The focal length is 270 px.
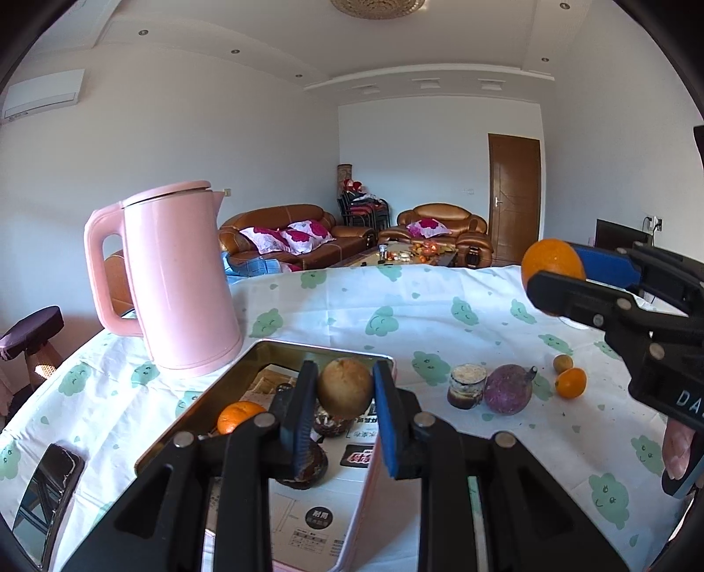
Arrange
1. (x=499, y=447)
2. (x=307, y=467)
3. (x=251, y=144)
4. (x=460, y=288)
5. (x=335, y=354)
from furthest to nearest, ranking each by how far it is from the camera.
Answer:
(x=251, y=144), (x=460, y=288), (x=335, y=354), (x=307, y=467), (x=499, y=447)

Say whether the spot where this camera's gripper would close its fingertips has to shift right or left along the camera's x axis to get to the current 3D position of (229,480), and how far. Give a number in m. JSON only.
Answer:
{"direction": "left", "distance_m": 0.028}

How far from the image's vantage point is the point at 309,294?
0.428 metres

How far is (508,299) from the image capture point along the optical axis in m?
0.426

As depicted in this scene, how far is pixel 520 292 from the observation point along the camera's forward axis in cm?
43.0

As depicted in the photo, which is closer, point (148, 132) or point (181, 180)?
point (148, 132)

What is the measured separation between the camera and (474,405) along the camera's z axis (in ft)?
0.741

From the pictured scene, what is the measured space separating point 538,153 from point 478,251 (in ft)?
7.232

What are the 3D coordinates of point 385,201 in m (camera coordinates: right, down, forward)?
(0.672, -1.638, 4.197)

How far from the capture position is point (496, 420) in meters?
0.207

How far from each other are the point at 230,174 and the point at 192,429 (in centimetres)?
302.1

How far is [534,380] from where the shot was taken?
249mm

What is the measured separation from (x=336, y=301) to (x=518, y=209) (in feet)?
14.165

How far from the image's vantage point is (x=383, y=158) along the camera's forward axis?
4048 mm

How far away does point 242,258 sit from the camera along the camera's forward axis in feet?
7.070

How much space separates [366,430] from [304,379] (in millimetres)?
142

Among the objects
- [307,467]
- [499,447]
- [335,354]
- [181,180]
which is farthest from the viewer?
[181,180]

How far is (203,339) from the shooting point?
288 mm

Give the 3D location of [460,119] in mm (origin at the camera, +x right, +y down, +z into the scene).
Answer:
(1852, -2888, 3267)

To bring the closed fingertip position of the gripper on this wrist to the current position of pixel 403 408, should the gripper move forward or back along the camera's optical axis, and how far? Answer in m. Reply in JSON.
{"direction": "back", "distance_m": 0.046}

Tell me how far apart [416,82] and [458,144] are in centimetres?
120.0

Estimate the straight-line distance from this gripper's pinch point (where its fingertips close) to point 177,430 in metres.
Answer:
0.146

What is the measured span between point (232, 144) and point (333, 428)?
3166 millimetres

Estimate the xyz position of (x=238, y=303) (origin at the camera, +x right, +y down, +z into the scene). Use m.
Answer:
(-0.174, 0.004, 0.419)

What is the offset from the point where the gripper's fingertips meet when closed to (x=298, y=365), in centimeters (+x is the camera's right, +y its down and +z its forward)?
(-5.0, 3.5, 15.3)

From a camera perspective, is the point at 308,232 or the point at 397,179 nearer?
the point at 308,232

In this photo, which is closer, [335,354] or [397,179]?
[335,354]
